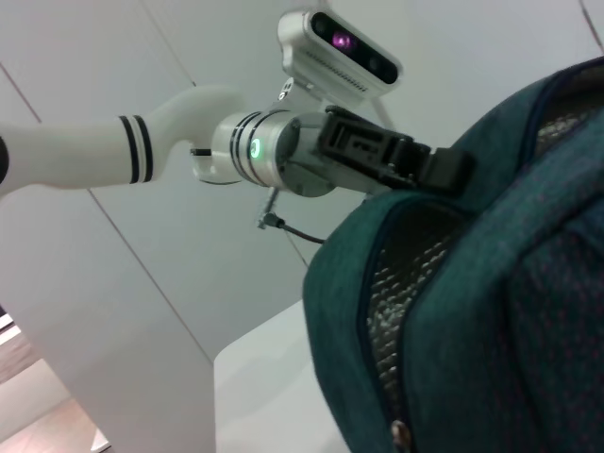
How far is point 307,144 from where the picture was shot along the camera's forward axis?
0.36 metres

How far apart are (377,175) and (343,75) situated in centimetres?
16.4

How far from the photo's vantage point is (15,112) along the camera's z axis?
1.34 meters

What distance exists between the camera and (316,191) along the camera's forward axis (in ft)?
1.28

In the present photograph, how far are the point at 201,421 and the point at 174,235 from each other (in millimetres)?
559

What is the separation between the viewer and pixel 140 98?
53.80 inches

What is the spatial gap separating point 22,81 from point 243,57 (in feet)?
1.66

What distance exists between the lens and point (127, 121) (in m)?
0.47

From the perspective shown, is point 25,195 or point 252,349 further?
point 25,195

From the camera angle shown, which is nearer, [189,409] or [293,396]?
[293,396]

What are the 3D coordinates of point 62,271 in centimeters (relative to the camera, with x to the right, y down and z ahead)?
(-60.9, 10.6, 142.8)

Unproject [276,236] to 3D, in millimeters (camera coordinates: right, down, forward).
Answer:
(-85, 21, 1499)

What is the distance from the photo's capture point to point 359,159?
286 millimetres

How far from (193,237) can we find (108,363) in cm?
41.3

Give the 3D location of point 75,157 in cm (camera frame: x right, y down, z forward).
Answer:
(-17.8, -5.5, 44.2)

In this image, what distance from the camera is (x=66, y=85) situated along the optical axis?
133.3 cm

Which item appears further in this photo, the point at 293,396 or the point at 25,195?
the point at 25,195

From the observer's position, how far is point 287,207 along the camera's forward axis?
4.894ft

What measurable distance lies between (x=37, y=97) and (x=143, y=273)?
1.588 feet

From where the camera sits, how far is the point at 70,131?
443 millimetres

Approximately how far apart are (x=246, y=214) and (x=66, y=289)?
484 mm
